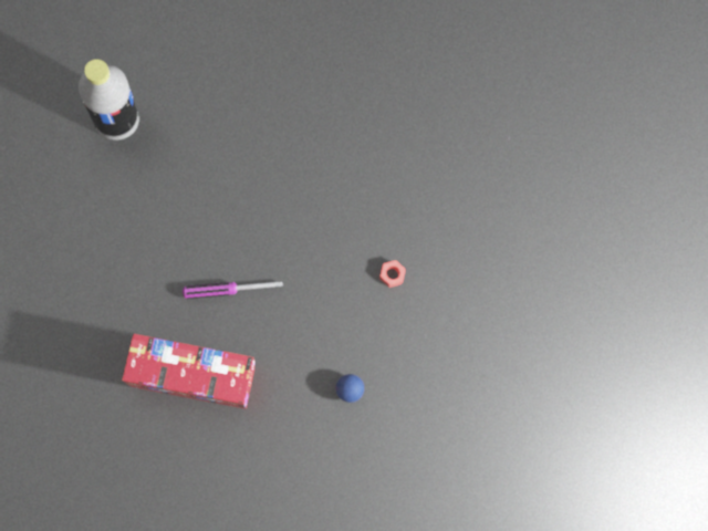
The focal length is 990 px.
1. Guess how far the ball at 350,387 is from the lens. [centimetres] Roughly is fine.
That's 137 centimeters.
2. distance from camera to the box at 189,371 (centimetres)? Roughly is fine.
Depth: 130 centimeters.
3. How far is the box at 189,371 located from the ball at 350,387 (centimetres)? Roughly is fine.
22 centimeters
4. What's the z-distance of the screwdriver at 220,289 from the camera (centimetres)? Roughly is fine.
That's 140 centimeters.
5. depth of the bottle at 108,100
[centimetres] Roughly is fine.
Roughly 133 centimeters.
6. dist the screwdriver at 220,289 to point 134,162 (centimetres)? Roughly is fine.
Estimated: 23 centimeters.
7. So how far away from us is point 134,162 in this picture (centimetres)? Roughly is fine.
Maybe 145 centimeters.
